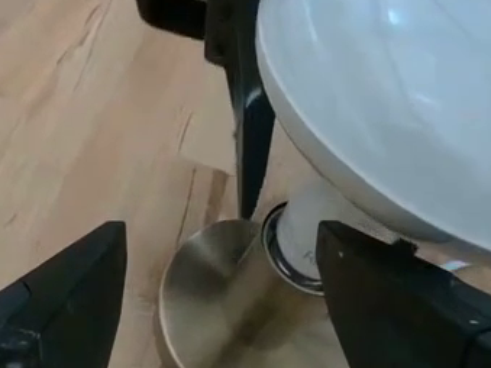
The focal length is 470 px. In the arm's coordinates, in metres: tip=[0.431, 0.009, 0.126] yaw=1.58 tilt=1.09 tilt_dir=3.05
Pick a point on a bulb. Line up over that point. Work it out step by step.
Bulb: at (455, 87)
Spot straight below the gripper: (227, 245)
Gap right in the image ≈ 0.027 m
Gap up in the image ≈ 0.004 m
Image right, in the arm's axes = (cos(yaw), sin(yaw)) = (cos(1.58), sin(1.58)) = (-0.009, 1.000)
Image up, in the arm's axes = (-sin(yaw), cos(yaw)) = (-1.000, -0.009)
Move = gap right × image right + gap up × image up = 0.027 × (-0.009, 1.000) + 0.004 × (-1.000, -0.009) = (-0.004, 0.027) m
New position = tip + move = (0.431, 0.009) + (-0.004, 0.027) = (0.427, 0.036) m
Distance to move = √((-0.004)² + 0.027²) = 0.027 m
Lined up to begin with (within 0.02 m)? 0.027 ≥ 0.02, so no
